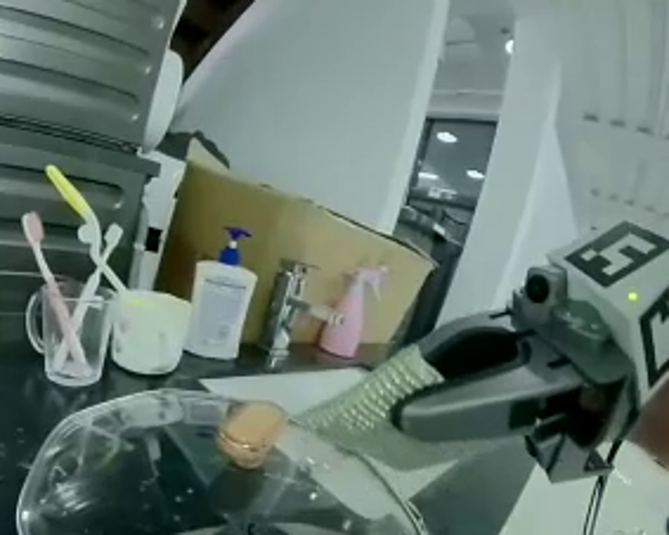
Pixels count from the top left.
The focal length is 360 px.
Q: Would you say the spot at pixel (119,469) is behind the spot at pixel (95,102), depth-wise, from the camera's view? True or false?
A: False
Q: Would you say the spot at pixel (320,320) is behind the spot at pixel (341,84), depth-wise, from the camera's view? True or false?
A: False
Q: Would you say the spot at pixel (280,72) is behind the spot at pixel (447,287), depth-wise, from the camera's view? True or false?
A: False
Q: Quick check: how far is the spot at pixel (95,102) from the spot at pixel (341,84) (feet)? Leave out the unit.
A: 3.7
